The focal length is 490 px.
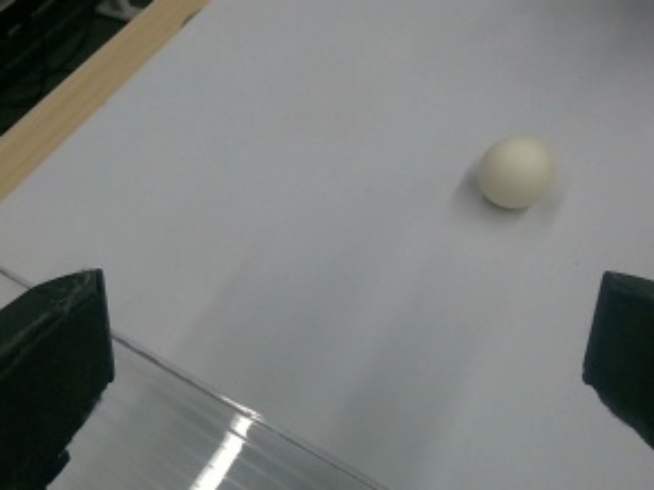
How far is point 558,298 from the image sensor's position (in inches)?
10.25

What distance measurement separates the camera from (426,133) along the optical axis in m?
0.338

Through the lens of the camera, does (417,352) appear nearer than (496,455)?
No

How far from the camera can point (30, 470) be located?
0.063 metres

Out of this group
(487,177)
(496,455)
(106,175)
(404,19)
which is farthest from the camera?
(404,19)

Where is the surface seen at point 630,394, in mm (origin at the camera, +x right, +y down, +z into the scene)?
(42, 21, 69)

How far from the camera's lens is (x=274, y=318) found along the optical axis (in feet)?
0.903

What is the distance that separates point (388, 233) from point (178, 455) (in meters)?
0.169

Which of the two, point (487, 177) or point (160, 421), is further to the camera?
point (487, 177)

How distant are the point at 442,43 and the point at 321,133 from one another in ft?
0.424

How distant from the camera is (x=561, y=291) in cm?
26.2

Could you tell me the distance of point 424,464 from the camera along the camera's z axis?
0.224m

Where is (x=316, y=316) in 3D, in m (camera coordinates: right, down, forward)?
(-0.006, 0.040, 0.273)

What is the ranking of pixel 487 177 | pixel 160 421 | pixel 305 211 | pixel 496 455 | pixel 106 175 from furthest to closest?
pixel 106 175
pixel 305 211
pixel 487 177
pixel 160 421
pixel 496 455

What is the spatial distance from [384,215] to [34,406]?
25.6 cm

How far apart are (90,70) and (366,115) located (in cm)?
30.0

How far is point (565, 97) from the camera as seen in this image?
1.115ft

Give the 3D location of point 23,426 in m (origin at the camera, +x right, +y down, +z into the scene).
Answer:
(-0.040, 0.024, 0.062)

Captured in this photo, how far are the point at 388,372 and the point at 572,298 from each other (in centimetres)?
10.4

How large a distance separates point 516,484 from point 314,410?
9.7 centimetres

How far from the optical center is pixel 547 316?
0.256m

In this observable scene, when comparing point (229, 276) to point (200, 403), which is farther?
point (229, 276)

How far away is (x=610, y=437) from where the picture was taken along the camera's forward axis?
222mm
